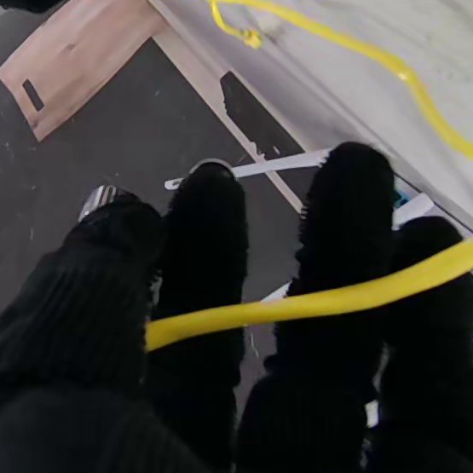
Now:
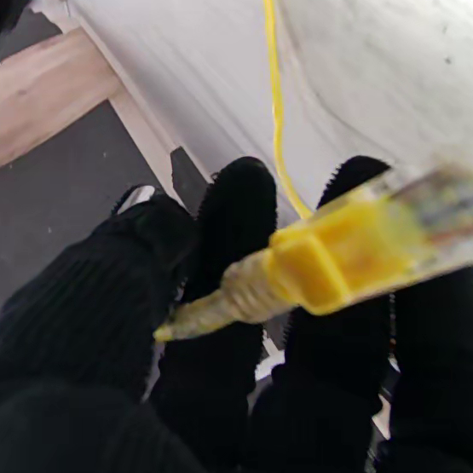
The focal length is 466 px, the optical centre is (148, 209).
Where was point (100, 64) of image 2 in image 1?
[139, 2]
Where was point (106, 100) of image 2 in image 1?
[150, 37]
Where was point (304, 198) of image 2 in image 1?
[341, 97]
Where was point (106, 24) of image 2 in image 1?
out of view
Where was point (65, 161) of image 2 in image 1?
[121, 105]
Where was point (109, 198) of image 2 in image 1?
[168, 134]
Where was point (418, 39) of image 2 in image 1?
out of view
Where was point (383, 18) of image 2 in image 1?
out of view
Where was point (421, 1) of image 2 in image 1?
out of view
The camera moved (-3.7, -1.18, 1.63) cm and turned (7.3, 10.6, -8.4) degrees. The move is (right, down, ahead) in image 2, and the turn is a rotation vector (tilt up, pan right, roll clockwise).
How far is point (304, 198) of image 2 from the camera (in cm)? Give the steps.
Match in image 1: (341, 97)
Lens distortion: small
Without the rotation = (341, 97) rotated by (-7.3, -10.6, 8.4) degrees = (253, 184)
Shift in x = 253 - 304 = -51 px
Pixels from centre = 253 - 148 = 105 px
Depth = (focal length · move right - pixels from centre · move ahead) / shift = (466 · (-3.7) - 105 · 1.63) / (-51) = (-1724.2 - 171.15) / (-51) = -1895.35 / (-51) = 37.2 cm
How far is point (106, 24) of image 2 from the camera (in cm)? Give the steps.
Match in image 1: out of view, so can't triangulate
Depth by eye ≈ 62.0 cm
